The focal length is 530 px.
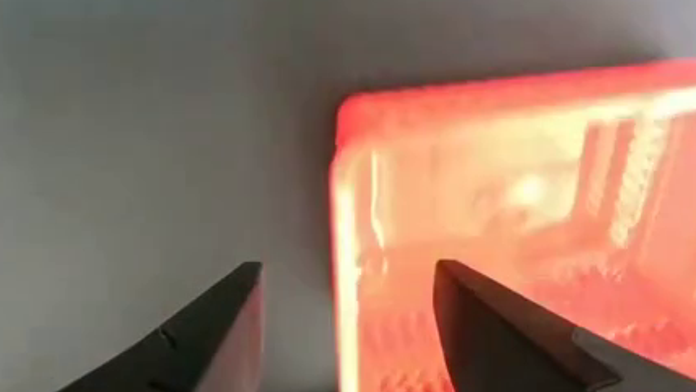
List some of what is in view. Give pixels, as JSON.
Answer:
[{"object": "end wall", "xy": [348, 236]}]

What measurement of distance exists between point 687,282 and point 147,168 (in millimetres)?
192

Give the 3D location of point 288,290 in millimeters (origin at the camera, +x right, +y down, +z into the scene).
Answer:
(-22, 34, 191)

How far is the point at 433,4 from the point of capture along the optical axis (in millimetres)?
158

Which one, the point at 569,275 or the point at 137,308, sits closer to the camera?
the point at 137,308

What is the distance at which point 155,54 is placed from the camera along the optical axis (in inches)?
5.71

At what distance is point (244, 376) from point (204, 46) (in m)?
0.099

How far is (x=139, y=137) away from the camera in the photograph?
154 millimetres

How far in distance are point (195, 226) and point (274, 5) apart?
0.242ft

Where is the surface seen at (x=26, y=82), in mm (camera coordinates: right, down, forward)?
(-89, -31, 140)

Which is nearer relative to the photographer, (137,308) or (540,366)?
(540,366)

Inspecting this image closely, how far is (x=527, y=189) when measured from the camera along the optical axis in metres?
0.191

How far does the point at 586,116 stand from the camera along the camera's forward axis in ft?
0.373

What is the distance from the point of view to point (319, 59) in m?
0.157

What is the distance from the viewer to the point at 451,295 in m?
0.099

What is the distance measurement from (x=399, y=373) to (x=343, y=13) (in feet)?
0.379

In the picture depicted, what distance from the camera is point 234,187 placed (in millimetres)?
169

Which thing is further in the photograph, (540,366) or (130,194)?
(130,194)
